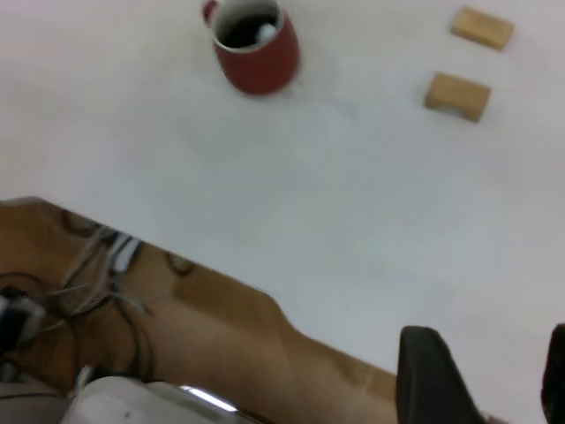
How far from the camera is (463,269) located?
53.0 centimetres

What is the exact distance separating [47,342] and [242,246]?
40.39 inches

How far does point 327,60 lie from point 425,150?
16.1 cm

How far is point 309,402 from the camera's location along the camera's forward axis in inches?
48.13

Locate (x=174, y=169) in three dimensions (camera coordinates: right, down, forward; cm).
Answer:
(-12.1, -5.6, 62.6)

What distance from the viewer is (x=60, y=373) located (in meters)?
1.360

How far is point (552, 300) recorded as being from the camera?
1.663ft

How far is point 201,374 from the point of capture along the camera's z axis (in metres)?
1.288

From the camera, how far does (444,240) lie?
543mm

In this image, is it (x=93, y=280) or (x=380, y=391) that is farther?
(x=93, y=280)

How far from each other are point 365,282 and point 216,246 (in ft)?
0.537

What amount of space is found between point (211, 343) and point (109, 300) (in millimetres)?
302

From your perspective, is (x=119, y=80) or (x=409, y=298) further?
(x=119, y=80)

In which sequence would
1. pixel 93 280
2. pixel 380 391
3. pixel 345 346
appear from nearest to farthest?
pixel 345 346
pixel 380 391
pixel 93 280

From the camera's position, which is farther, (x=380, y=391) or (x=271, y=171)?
(x=380, y=391)

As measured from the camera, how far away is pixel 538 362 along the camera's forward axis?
492mm

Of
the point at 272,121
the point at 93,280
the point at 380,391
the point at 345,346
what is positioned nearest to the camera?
the point at 345,346

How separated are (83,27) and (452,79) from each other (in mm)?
477

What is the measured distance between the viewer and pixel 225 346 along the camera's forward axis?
1.296 m

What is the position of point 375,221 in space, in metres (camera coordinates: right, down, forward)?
(0.102, 0.005, 0.562)

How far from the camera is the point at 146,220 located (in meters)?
0.611

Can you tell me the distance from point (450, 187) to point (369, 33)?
0.214 metres

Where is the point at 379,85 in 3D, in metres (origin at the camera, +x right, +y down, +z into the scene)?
(0.115, -0.150, 0.613)
